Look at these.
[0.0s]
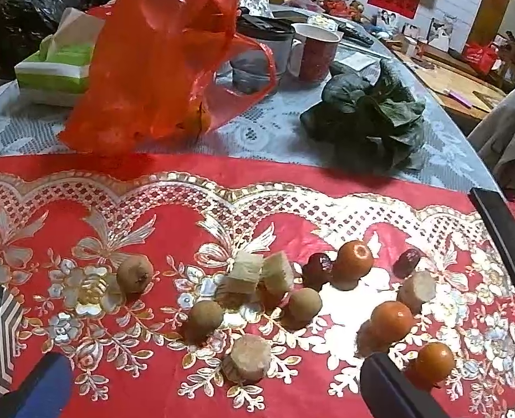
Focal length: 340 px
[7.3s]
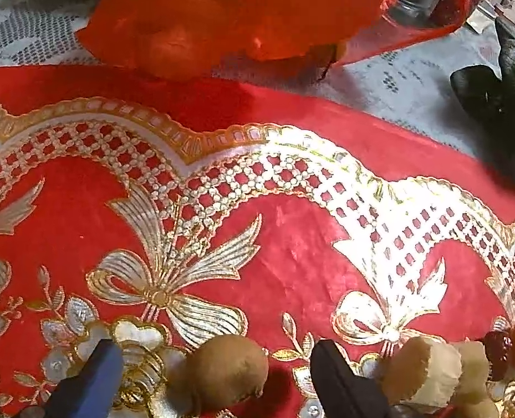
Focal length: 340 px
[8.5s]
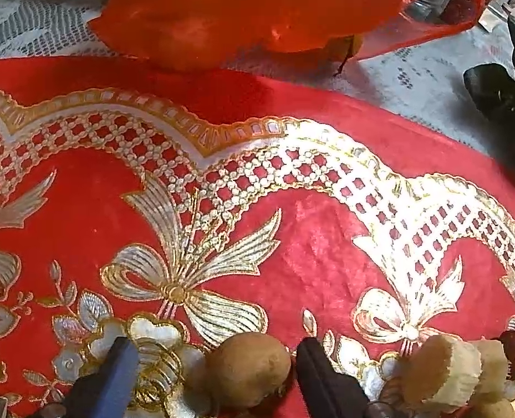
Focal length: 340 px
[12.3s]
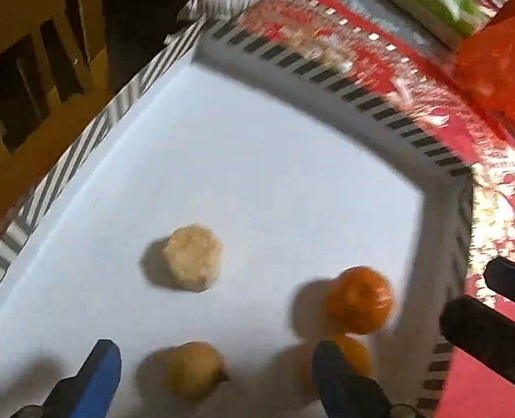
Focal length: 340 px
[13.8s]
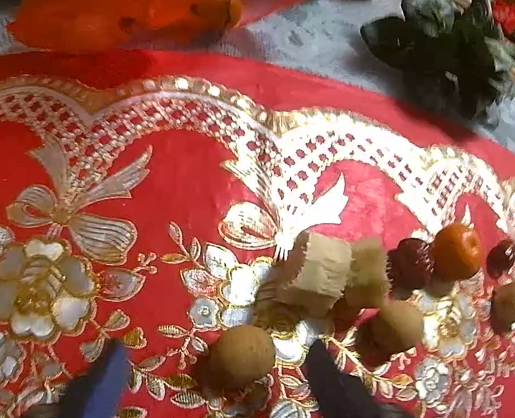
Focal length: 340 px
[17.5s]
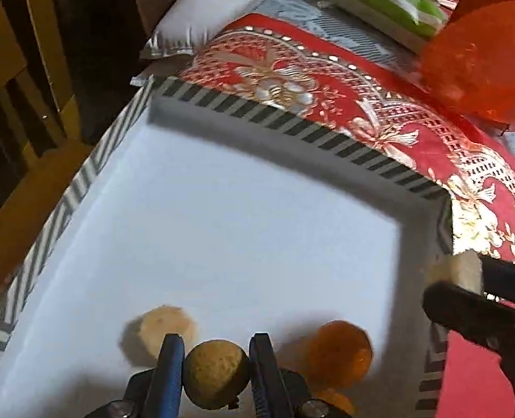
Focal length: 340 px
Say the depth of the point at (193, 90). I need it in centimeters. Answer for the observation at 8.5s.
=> 17.8 centimetres
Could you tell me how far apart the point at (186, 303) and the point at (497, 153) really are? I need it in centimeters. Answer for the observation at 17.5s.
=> 38.7 centimetres
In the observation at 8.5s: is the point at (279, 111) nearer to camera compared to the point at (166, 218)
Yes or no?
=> no
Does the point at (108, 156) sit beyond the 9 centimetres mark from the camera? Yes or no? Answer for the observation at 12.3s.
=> yes
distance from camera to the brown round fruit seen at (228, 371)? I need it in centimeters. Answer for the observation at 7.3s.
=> 10.1 centimetres
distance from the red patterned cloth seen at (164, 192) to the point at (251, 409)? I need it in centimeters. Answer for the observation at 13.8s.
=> 10.7 centimetres
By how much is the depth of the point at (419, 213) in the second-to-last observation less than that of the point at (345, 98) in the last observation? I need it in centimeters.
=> 10.3 centimetres
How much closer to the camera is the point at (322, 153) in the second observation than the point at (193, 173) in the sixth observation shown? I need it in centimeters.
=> 3.6 centimetres
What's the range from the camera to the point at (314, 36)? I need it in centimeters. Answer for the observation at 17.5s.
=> 35.5 centimetres
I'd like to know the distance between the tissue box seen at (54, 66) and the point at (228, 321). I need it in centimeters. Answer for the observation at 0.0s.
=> 39.2 centimetres
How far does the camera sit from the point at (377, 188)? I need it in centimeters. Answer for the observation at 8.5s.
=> 17.2 centimetres
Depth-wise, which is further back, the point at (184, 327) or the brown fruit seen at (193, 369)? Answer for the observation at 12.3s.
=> the point at (184, 327)
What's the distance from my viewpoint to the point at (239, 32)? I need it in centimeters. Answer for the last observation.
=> 32.4 centimetres
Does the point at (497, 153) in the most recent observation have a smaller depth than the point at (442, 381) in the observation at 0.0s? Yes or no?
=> no
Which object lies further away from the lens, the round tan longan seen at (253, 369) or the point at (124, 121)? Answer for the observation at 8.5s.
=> the point at (124, 121)
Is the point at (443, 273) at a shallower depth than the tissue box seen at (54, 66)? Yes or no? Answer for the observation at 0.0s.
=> yes
